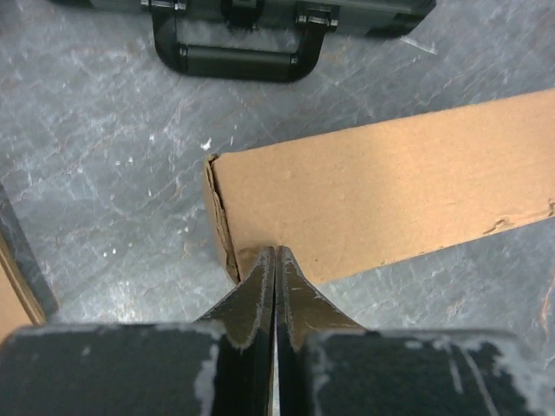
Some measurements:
Please verify whether the lens is less than 56 cm from the spot at 336,117. (Y/N)
Answer:
Y
Can you tell how far the spot at 305,194 is from the camera in cm? Leave out the unit.
Answer:
15.4
Please determine how far apart the spot at 310,47 and the spot at 305,194 are. In cm, please. Leave out the unit.
Answer:
21.1
Find which of the spot at 310,47 and the spot at 494,294 lies farther from the camera.
Answer:
spot at 494,294
